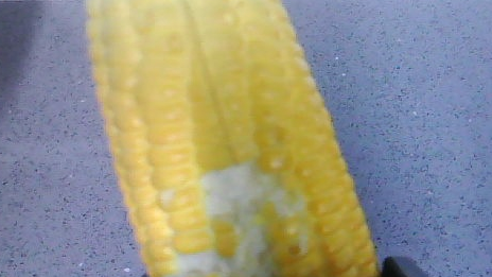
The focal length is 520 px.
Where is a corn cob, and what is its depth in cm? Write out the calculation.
Pixel: (244, 210)
Endpoints: (131, 219), (341, 157)
Apparent span = sqrt((341 - 131)^2 + (219 - 157)^2) = 219 px
Real span: about 4.2 cm
Depth = focal length * real span / apparent span = 520 * 4.2 / 219 = 10.0 cm
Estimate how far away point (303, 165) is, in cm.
9.6
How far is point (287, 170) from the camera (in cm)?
9.4
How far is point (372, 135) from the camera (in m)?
0.473
